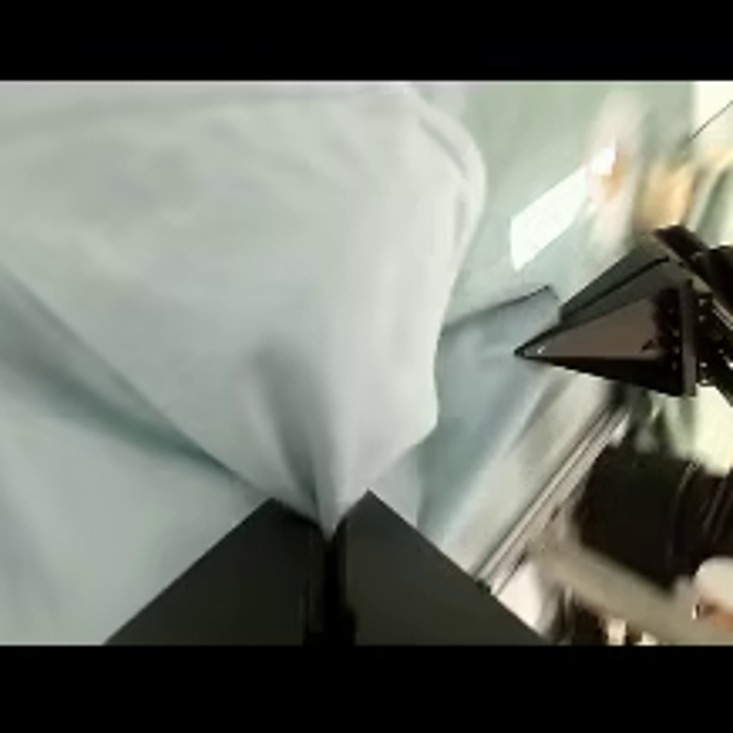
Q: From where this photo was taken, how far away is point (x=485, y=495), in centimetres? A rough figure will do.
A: around 53 centimetres
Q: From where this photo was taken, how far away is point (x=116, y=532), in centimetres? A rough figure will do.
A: around 31 centimetres
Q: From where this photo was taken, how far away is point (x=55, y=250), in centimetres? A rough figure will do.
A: around 27 centimetres
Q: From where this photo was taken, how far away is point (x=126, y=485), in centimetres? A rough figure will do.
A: around 31 centimetres
